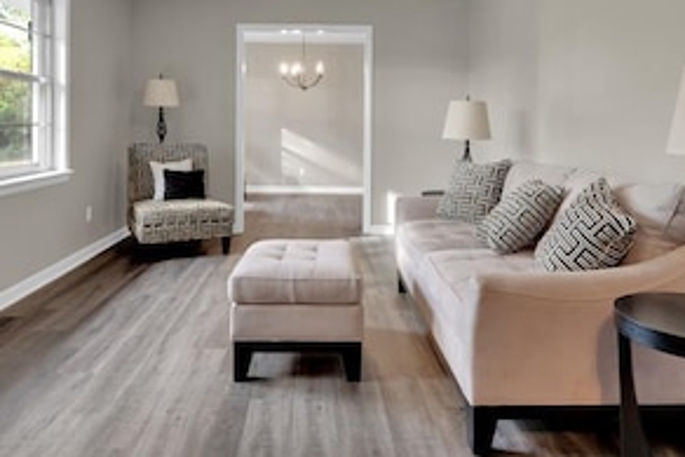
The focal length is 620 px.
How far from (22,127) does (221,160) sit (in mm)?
2269

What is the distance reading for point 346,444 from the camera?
2484mm

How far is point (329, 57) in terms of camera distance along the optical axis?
9.81m

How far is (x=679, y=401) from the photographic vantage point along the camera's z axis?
2.40 m

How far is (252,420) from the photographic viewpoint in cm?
264

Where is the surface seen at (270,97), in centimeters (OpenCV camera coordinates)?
(-118, -220, 996)

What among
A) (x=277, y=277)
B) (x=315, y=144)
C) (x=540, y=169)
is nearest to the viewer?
(x=277, y=277)

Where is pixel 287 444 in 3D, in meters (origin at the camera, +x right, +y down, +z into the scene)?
(-0.21, 0.77, 2.47)

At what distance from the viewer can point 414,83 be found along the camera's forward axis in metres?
6.36

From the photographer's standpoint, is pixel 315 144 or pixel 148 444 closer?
pixel 148 444

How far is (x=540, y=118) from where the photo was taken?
14.7 feet

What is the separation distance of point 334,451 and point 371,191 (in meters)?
4.28

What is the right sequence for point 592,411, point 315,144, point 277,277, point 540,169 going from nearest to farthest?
point 592,411 → point 277,277 → point 540,169 → point 315,144

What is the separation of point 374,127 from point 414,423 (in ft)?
13.7

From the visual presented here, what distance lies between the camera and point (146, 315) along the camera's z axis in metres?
3.91

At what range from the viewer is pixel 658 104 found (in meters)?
2.94

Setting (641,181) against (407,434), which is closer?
(407,434)

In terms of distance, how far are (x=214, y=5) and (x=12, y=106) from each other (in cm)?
254

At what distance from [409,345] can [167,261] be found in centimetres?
258

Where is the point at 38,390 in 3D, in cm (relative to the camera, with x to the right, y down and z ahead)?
(-133, 68, 288)

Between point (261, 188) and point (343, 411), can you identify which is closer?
point (343, 411)

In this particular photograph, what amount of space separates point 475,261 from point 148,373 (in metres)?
1.64

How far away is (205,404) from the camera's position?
2774 millimetres
